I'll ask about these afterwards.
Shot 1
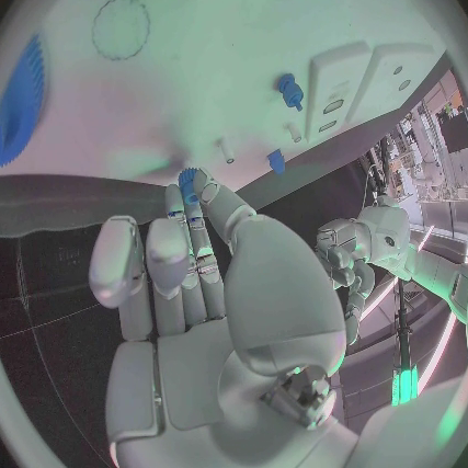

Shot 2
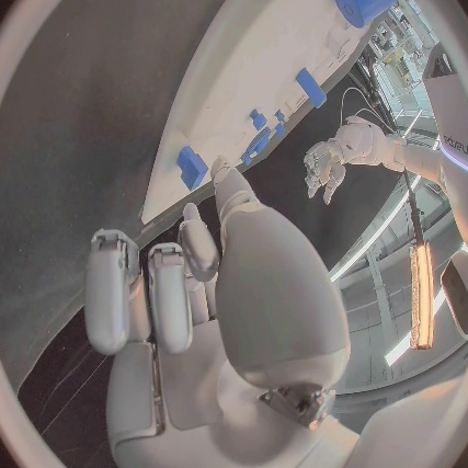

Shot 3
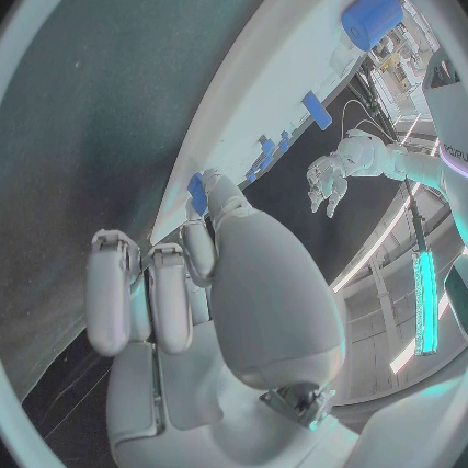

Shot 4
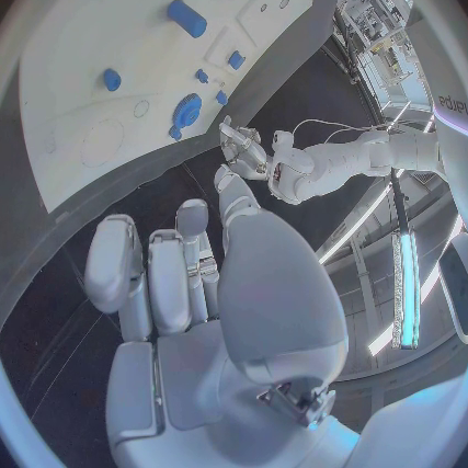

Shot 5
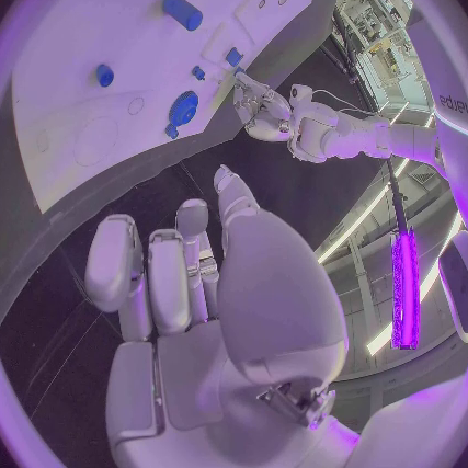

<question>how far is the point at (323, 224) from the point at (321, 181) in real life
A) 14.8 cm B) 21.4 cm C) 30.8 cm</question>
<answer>C)</answer>
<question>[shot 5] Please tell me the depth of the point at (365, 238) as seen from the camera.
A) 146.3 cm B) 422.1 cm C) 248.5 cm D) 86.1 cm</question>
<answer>C)</answer>
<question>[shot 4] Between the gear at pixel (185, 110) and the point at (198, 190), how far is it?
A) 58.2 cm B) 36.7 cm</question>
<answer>A)</answer>
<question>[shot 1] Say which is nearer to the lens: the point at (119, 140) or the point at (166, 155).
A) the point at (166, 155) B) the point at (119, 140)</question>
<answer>B)</answer>
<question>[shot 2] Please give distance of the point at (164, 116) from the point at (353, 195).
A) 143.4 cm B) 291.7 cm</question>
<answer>A)</answer>
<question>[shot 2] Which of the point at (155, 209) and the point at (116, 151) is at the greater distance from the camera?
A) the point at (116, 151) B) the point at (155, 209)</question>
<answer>B)</answer>
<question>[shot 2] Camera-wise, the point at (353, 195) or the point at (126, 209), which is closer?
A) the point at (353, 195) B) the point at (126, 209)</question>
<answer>B)</answer>
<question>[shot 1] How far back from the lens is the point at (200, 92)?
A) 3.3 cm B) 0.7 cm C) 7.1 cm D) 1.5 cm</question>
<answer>C)</answer>
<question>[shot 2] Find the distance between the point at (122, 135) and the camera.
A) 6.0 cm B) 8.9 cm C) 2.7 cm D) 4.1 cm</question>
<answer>A)</answer>
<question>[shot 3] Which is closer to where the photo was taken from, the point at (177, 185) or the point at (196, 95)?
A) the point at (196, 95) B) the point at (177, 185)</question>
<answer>A)</answer>
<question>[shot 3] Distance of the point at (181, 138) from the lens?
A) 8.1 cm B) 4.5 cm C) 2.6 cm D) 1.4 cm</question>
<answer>A)</answer>
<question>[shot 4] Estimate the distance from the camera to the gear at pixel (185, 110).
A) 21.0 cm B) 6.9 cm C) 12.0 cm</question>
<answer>A)</answer>
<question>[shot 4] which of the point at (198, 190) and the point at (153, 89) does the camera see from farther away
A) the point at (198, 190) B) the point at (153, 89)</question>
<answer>A)</answer>
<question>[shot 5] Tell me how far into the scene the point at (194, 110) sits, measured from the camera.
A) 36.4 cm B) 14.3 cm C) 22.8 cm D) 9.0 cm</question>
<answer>C)</answer>
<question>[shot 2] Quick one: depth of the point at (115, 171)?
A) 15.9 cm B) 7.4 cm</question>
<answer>B)</answer>
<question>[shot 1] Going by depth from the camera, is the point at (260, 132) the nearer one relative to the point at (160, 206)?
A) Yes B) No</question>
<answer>A)</answer>
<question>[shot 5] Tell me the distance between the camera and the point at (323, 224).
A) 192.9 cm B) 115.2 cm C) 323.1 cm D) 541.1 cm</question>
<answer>B)</answer>
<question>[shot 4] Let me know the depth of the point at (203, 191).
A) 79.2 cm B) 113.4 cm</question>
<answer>A)</answer>
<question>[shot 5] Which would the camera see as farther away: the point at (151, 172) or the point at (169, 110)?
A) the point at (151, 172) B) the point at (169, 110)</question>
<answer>A)</answer>
